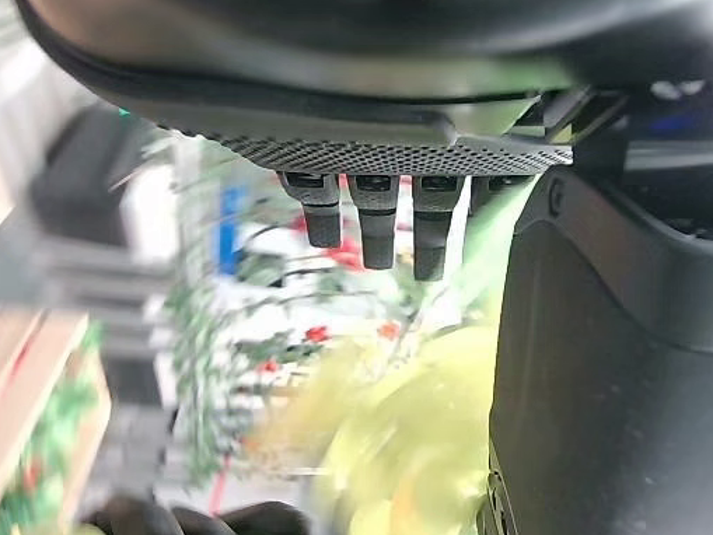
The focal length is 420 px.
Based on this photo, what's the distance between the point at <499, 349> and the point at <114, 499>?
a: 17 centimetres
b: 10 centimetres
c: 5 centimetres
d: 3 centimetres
a
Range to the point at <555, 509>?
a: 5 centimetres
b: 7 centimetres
b
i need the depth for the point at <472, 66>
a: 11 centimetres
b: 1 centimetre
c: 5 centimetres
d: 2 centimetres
c
